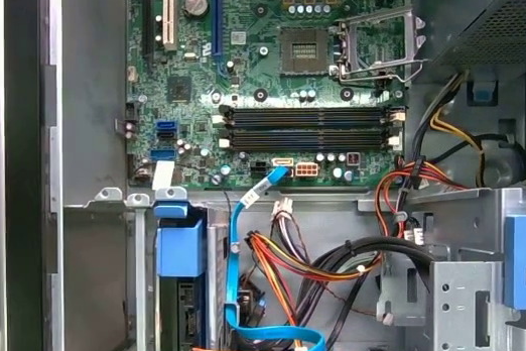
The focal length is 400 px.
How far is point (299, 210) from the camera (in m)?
0.363
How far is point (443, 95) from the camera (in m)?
0.329
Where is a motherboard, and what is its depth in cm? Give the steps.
Pixel: (258, 73)
Endpoints: (128, 82), (406, 82)
Size in the image = 406 − 128 = 278 px
Real size ≈ 24.7 cm
Depth = focal length × real size / size in the image = 400 × 24.7 / 278 = 35.5 cm
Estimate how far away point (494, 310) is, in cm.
20.3
